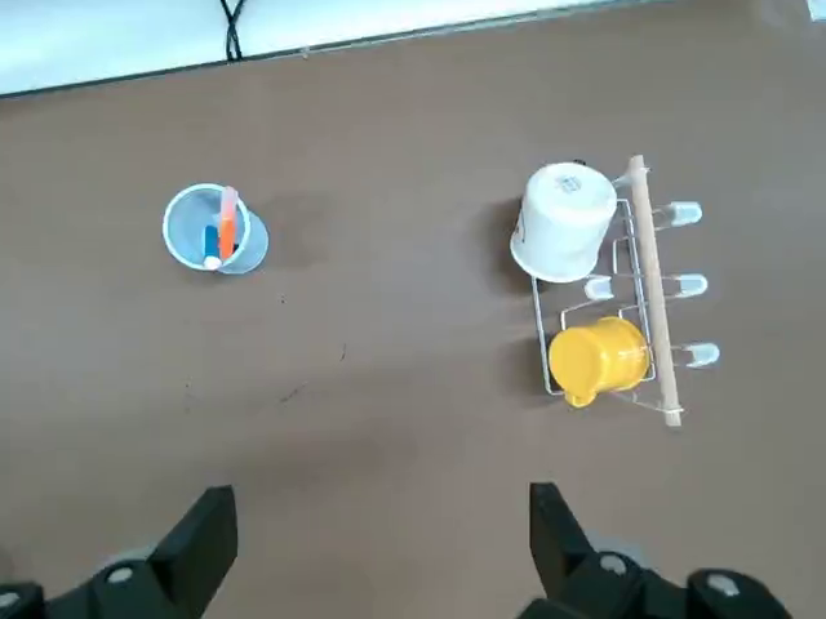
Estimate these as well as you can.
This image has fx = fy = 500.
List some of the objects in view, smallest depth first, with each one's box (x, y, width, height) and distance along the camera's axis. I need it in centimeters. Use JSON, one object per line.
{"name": "mug drying rack", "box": [530, 156, 189, 271], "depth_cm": 46.3}
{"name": "white mug", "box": [510, 162, 107, 120], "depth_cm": 46.6}
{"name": "yellow mug", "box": [549, 317, 101, 91], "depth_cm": 46.7}
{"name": "blue marker", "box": [203, 226, 19, 45], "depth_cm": 49.9}
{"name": "orange marker", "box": [218, 186, 19, 76], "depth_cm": 53.5}
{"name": "light blue cup", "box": [163, 183, 105, 92], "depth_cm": 54.7}

